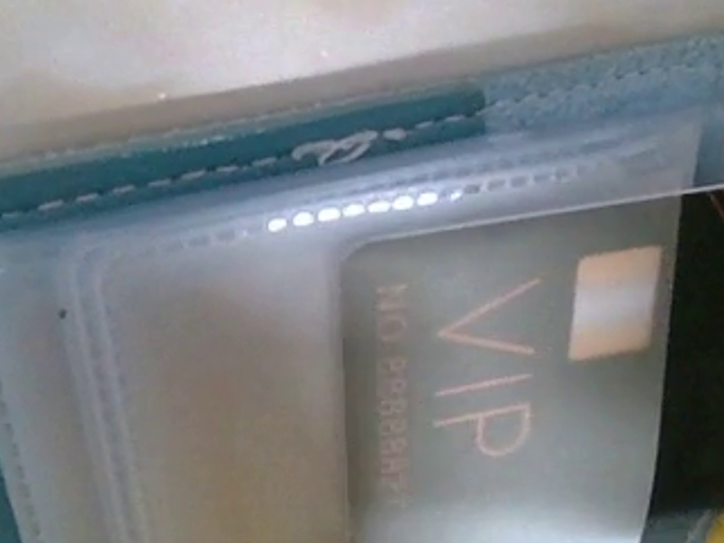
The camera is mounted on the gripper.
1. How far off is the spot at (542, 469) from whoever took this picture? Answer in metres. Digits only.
0.090
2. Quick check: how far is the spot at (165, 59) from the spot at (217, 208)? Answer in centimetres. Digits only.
1.3
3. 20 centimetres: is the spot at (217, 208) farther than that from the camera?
no
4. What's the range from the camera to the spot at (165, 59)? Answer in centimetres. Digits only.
7.2
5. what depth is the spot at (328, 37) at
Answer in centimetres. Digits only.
7.7
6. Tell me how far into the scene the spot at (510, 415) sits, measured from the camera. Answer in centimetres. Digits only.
8.7
